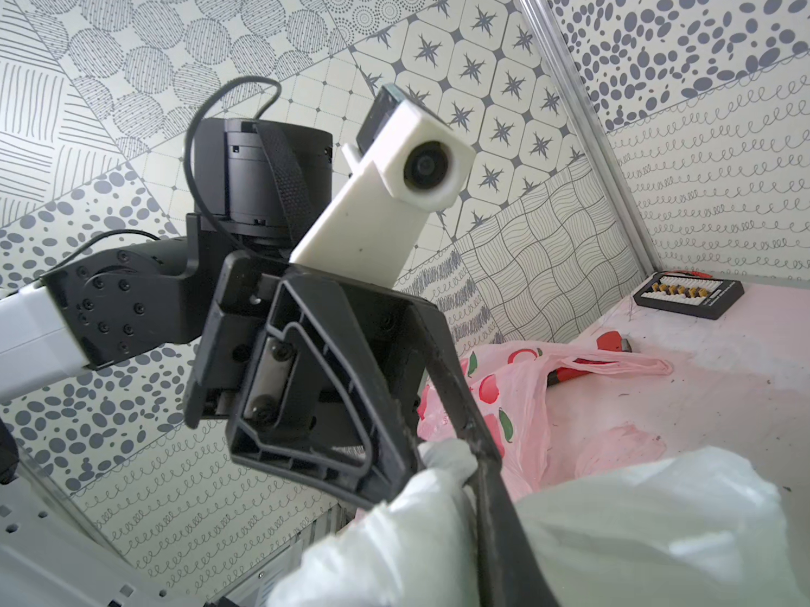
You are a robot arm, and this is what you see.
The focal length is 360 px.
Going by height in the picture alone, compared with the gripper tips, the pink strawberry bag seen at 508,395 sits higher.
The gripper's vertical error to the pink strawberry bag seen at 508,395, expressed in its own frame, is 229 millimetres down.
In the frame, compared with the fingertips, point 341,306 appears higher.
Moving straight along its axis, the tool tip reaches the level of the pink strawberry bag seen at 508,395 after 269 millimetres.
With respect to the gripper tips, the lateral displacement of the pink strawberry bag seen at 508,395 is 61 millimetres right.
